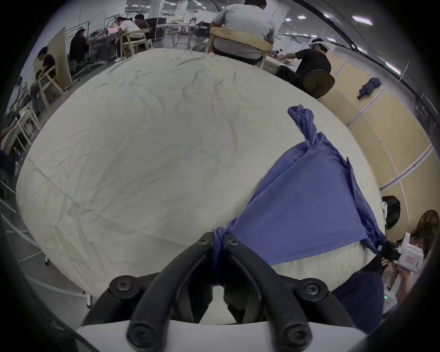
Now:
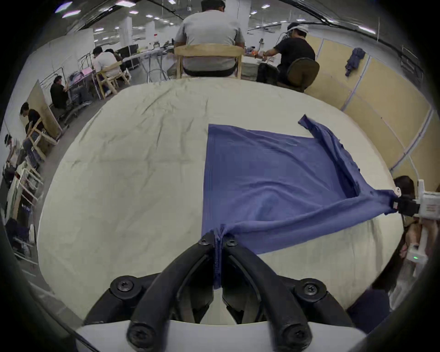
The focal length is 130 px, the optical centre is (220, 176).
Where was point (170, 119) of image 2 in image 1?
[204, 74]
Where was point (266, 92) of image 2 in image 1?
[283, 84]
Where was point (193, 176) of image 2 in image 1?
[223, 109]
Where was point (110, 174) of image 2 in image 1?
[141, 93]
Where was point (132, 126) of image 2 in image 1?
[167, 70]
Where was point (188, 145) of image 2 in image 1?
[220, 91]
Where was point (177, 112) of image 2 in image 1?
[210, 72]
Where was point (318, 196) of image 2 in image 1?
[320, 157]
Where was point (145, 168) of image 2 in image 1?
[180, 94]
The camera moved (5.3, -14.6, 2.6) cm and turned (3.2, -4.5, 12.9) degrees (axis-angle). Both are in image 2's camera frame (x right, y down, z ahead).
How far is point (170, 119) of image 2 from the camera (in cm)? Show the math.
In image 1: (204, 74)
Lens distortion: too large to triangulate
Estimated depth ≈ 37.4 cm
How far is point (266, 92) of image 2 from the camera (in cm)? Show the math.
In image 1: (283, 84)
Lens distortion: too large to triangulate
Estimated depth ≈ 58.6 cm
